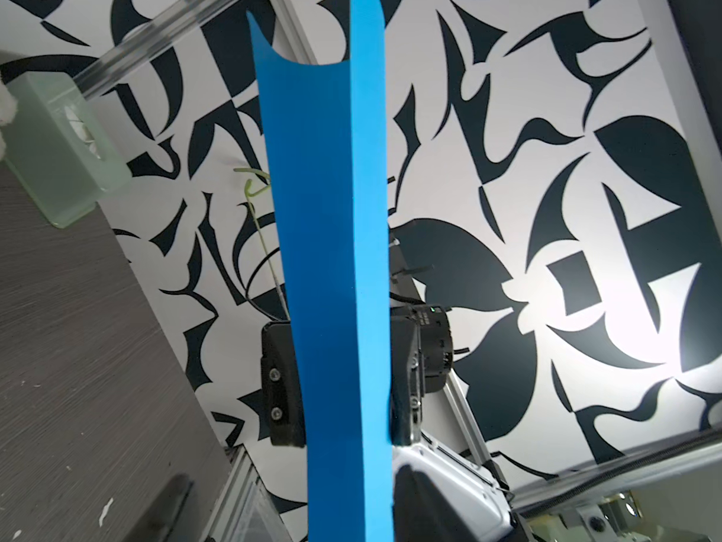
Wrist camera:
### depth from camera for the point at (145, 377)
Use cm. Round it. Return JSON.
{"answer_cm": 61}

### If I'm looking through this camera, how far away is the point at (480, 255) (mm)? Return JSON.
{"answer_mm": 757}

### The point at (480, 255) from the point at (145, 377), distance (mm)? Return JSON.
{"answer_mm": 617}

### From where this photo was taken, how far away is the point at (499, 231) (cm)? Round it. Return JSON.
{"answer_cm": 75}

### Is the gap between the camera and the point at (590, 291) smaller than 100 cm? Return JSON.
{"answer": true}

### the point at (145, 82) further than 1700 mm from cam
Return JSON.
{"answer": false}

